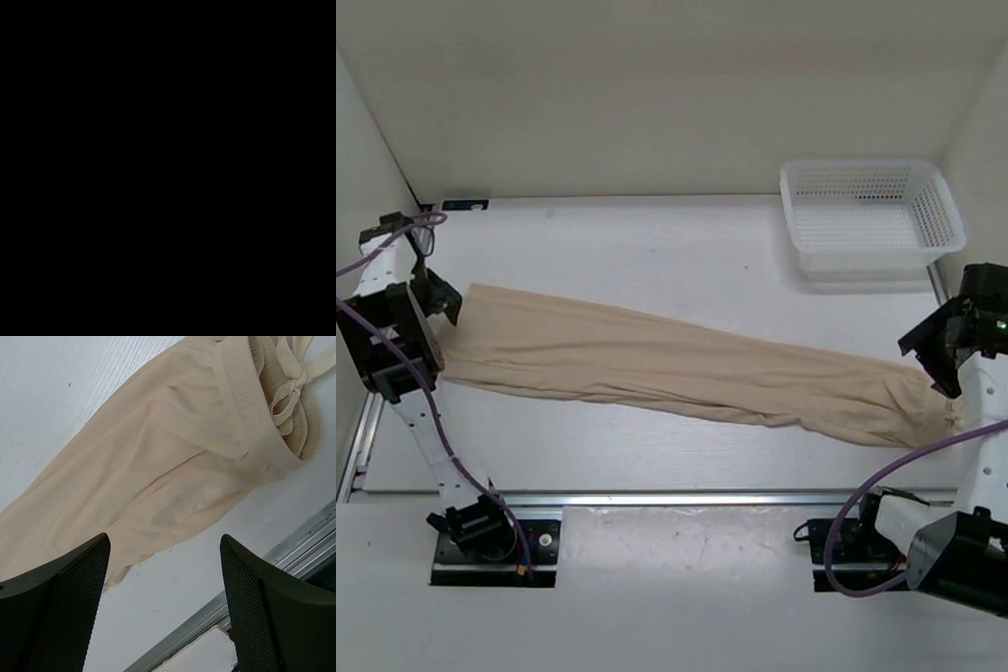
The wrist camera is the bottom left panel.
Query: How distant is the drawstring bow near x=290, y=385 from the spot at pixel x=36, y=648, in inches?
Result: around 11.1 in
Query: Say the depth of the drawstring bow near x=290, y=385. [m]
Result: around 0.257 m
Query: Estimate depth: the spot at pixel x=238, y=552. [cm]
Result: around 11.4 cm
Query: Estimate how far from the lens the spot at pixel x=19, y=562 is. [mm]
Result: around 415 mm
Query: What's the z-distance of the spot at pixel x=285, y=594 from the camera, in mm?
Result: around 70 mm
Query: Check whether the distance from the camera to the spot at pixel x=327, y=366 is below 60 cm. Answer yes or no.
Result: yes
